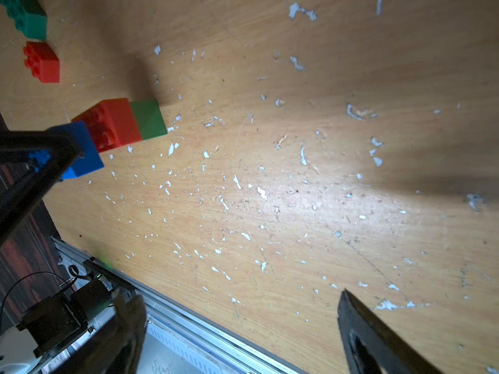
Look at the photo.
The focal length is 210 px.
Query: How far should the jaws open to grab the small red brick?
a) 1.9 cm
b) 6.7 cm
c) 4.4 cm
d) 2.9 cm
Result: c) 4.4 cm
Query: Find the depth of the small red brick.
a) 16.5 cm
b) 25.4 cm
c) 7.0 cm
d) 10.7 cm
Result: b) 25.4 cm
